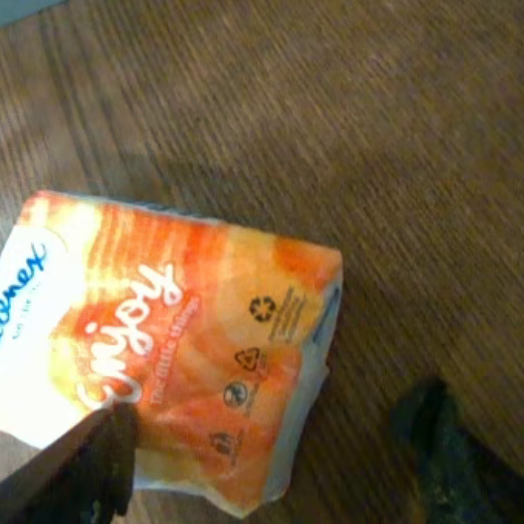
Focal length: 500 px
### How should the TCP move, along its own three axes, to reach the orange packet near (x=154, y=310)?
left 0.020 meters, up 0.022 meters, forward 0.011 meters

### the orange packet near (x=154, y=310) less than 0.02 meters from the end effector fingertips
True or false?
false

